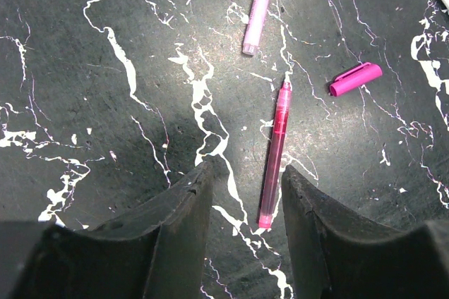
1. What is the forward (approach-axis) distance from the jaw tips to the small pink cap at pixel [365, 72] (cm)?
10.6 centimetres
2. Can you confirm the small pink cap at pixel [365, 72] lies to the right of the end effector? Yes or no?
yes
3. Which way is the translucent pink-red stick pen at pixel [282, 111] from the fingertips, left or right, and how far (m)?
right 0.026 metres
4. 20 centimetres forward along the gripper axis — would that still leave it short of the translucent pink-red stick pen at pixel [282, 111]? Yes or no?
no
